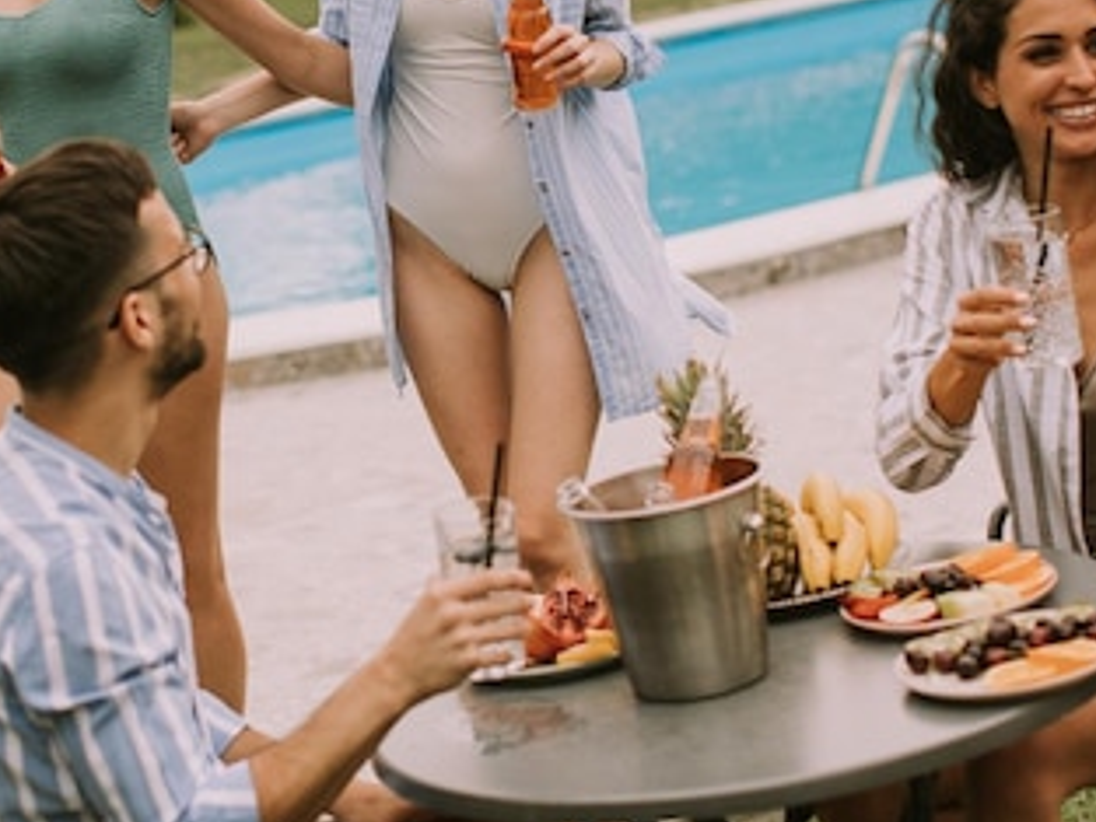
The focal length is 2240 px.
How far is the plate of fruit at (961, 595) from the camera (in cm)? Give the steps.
Opposite edges: (844, 620), (1050, 562)
Physical size ~ 24.0 cm
Apparent size = sqrt((1050 - 844)**2 + (620 - 562)**2) = 214 px
Depth = focal length * physical size / apparent size = 2240 * 24.0 / 214 = 251.2 cm
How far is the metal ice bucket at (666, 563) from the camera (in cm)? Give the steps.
Opposite edges: (661, 465), (661, 703)
Physical size ~ 24.6 cm
Apparent size = 703 - 465 = 238 px
Depth = focal length * physical size / apparent size = 2240 * 24.6 / 238 = 231.5 cm
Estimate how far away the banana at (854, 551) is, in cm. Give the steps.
Opposite edges: (850, 509), (849, 584)
Physical size ~ 8.8 cm
Apparent size = sqrt((850 - 849)**2 + (584 - 509)**2) = 75 px
Depth = focal length * physical size / apparent size = 2240 * 8.8 / 75 = 262.8 cm
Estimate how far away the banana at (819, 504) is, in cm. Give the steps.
Opposite edges: (814, 473), (833, 544)
Physical size ~ 8.9 cm
Apparent size = sqrt((833 - 814)**2 + (544 - 473)**2) = 73 px
Depth = focal length * physical size / apparent size = 2240 * 8.9 / 73 = 273.1 cm
